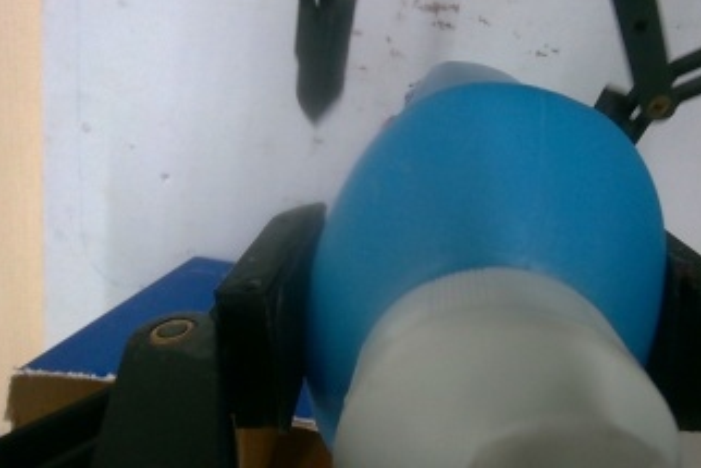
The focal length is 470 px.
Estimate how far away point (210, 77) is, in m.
0.331
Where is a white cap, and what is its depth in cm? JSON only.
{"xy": [499, 382], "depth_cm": 4.8}
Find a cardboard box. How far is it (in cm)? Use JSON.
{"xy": [75, 368], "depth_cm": 21.6}
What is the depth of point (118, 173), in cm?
34.9
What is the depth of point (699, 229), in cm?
35.3
